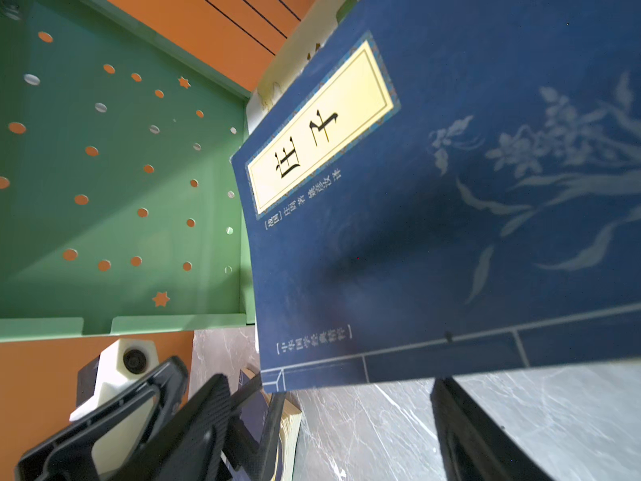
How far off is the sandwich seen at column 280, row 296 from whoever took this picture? No sandwich in view, so I can't say.
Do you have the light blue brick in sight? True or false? False.
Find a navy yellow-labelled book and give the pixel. column 452, row 208
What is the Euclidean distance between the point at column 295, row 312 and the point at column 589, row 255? 4.3 inches.
